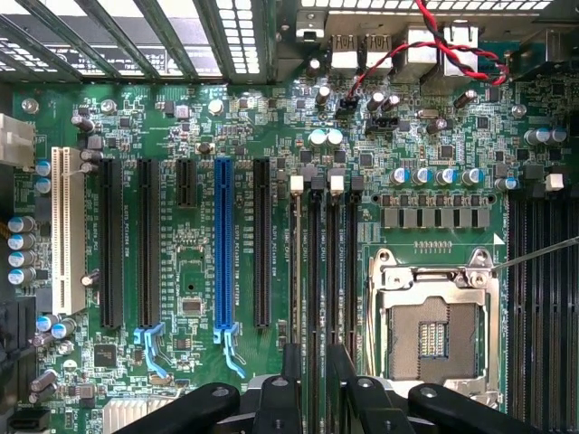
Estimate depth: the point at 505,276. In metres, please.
0.203 m

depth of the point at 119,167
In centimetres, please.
19.3 cm

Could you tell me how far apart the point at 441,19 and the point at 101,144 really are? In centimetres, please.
18.5 cm

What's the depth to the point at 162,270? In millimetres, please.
198 mm

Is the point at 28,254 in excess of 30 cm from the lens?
no

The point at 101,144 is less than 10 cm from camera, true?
no

